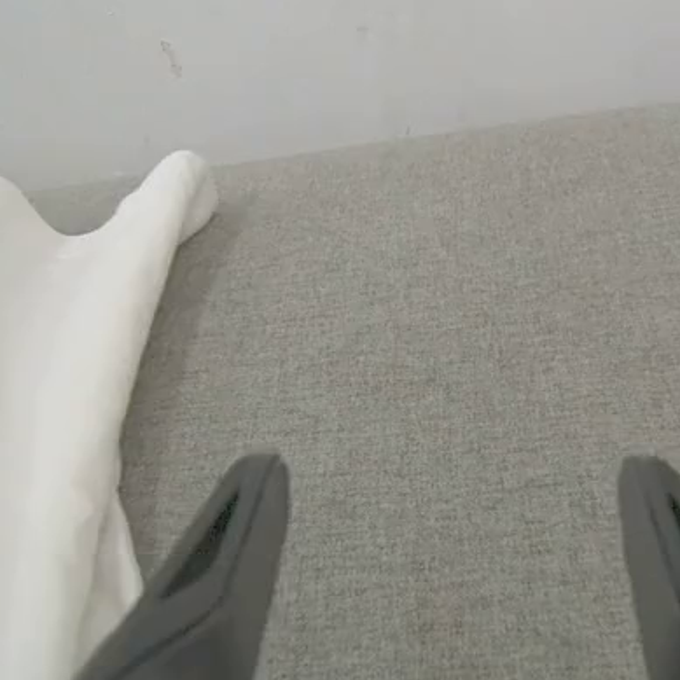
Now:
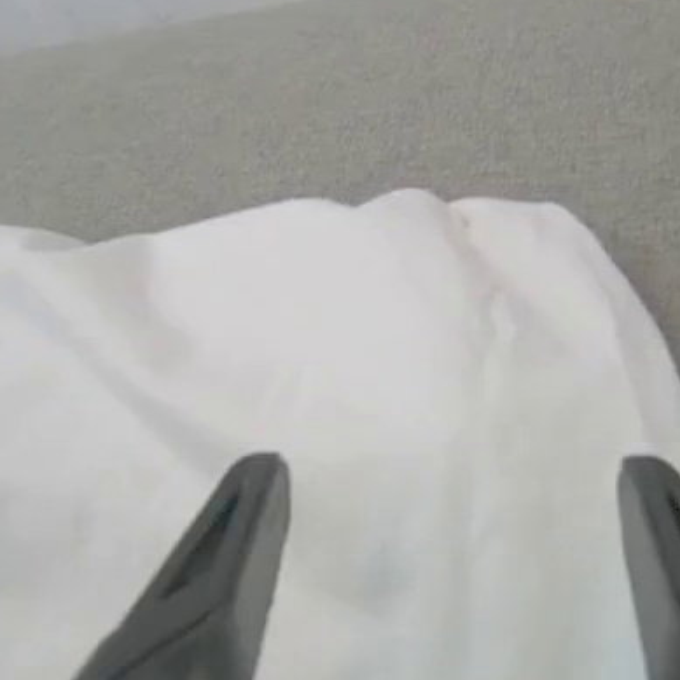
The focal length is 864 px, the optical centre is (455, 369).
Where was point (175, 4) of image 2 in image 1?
out of view
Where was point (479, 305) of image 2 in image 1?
out of view
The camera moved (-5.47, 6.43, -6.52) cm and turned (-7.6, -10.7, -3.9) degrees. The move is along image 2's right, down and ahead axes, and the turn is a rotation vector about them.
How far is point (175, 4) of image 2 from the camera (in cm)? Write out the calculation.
Same point in image 1: out of view, so can't triangulate
Depth by eye: about 62.5 cm
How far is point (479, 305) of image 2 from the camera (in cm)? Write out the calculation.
Same point in image 1: out of view, so can't triangulate
Depth by eye: about 22.6 cm
